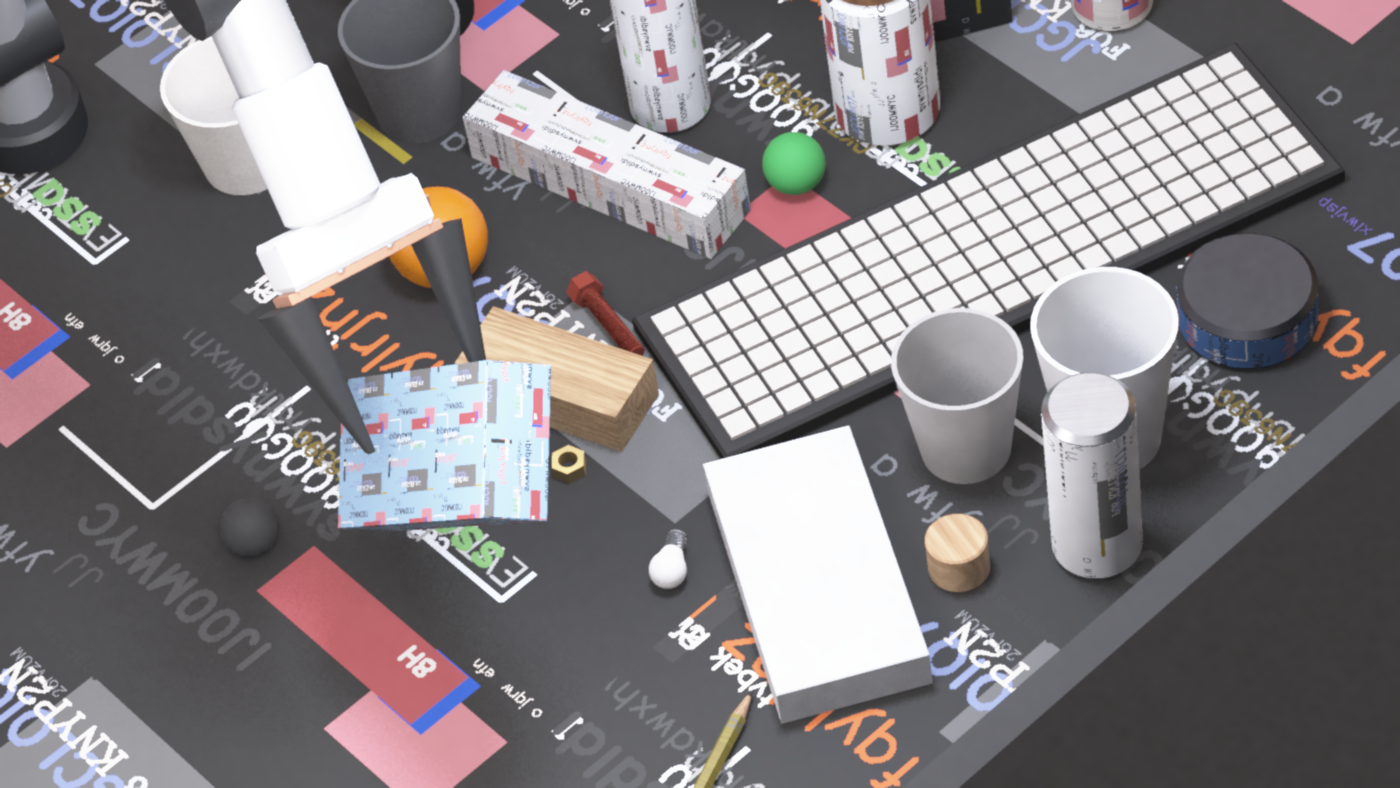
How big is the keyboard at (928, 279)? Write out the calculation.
Actual size ≈ 43.6 cm
Edges: (677, 394), (1295, 112)
Size in the image = sqrt((1295 - 677)^2 + (394 - 112)^2) = 679 px
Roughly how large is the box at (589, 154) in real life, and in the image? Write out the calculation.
Actual size ≈ 19.2 cm
Edges: (473, 106), (741, 219)
Size in the image = sqrt((741 - 473)^2 + (219 - 106)^2) = 291 px
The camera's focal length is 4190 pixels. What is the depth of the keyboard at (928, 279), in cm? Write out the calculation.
Distance = focal length * actual size / size in the image = 4190 * 43.6 / 679 = 269.0 cm
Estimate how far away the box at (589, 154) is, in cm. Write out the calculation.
Distance = focal length * actual size / size in the image = 4190 * 19.2 / 291 = 276.5 cm
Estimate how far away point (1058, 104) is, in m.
2.69
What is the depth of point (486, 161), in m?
2.71
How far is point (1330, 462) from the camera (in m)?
2.10
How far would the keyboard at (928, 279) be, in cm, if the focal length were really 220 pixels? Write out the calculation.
Distance = focal length * actual size / size in the image = 220 * 43.6 / 679 = 14.1 cm
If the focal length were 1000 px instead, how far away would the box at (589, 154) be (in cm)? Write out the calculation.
Distance = focal length * actual size / size in the image = 1000 * 19.2 / 291 = 66.0 cm
